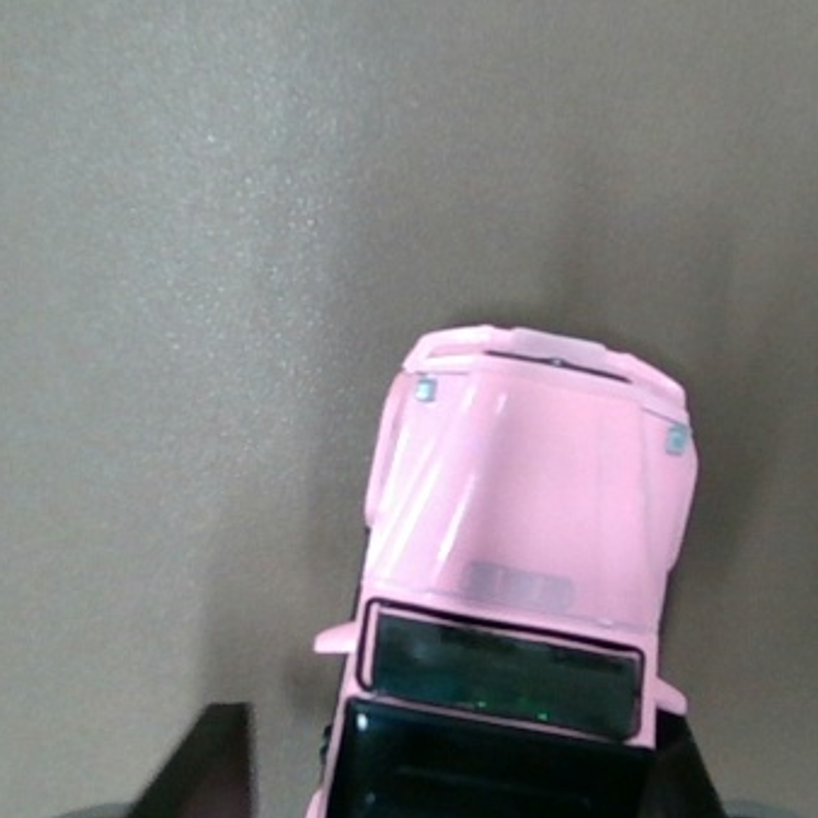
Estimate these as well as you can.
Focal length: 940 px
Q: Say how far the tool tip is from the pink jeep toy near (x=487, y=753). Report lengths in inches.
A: 1.6 inches
